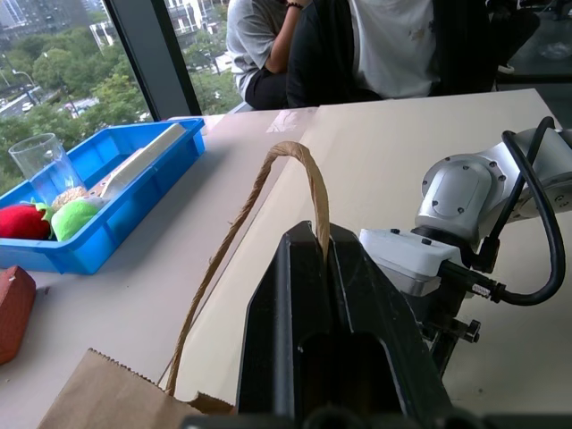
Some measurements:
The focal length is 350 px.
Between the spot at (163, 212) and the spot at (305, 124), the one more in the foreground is the spot at (163, 212).
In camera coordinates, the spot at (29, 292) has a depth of 39 cm.
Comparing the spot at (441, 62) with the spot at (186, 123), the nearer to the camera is the spot at (186, 123).
